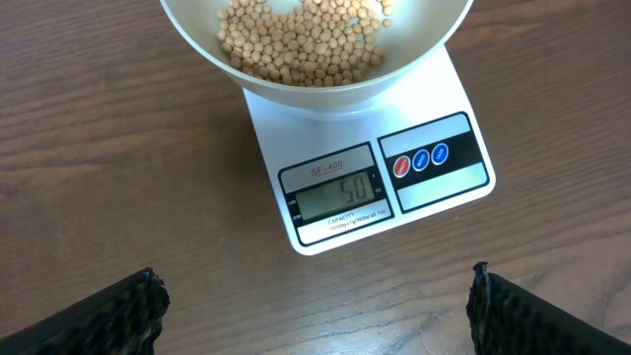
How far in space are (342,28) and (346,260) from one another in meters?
0.160

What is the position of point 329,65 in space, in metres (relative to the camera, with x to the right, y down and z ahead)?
(0.008, -0.073, 0.208)

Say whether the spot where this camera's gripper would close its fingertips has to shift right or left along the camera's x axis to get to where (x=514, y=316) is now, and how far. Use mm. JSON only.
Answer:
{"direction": "right", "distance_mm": 48}

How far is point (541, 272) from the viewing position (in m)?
0.227

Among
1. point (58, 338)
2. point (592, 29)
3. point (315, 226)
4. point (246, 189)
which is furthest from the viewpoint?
point (592, 29)

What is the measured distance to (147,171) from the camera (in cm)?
24.0

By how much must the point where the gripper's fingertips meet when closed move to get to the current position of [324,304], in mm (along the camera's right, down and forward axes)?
(6, 54, 128)

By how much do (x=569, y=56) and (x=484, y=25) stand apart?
0.237 ft

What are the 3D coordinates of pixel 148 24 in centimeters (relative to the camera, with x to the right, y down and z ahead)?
(-14.0, -12.7, 26.2)

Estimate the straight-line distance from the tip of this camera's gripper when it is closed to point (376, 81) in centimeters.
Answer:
9.3

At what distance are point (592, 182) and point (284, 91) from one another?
24.4 centimetres

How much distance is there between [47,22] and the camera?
262 millimetres

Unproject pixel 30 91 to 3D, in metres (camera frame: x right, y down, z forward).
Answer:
(-0.228, -0.069, 0.251)

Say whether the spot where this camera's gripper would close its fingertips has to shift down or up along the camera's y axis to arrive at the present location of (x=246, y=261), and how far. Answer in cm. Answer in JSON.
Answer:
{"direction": "down", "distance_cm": 2.6}

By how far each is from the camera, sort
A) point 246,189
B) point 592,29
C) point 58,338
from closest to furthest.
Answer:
point 58,338
point 246,189
point 592,29

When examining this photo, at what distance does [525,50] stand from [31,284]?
16.36 inches

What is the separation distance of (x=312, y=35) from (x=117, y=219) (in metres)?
0.191

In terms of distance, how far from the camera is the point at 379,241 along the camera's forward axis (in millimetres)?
231

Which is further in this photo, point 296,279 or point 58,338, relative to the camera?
point 296,279

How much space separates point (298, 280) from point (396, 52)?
17.0cm

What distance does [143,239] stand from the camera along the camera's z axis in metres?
0.231

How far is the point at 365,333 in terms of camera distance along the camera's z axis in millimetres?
220

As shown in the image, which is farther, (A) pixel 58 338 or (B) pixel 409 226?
(B) pixel 409 226

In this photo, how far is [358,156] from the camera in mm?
222

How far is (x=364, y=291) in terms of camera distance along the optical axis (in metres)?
0.225

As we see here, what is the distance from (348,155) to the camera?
0.729 ft

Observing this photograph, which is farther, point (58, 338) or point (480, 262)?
point (480, 262)
